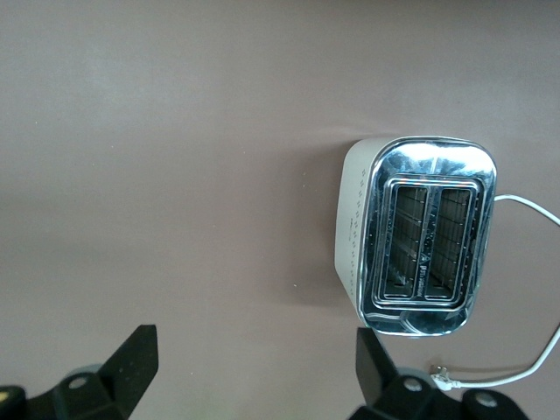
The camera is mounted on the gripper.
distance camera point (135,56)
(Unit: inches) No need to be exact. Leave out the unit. 20
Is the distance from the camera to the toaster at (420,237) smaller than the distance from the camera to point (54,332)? yes
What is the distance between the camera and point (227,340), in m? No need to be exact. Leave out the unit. 0.61
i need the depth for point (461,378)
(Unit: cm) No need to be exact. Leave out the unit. 64
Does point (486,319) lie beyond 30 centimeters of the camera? yes
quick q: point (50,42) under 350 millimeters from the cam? no
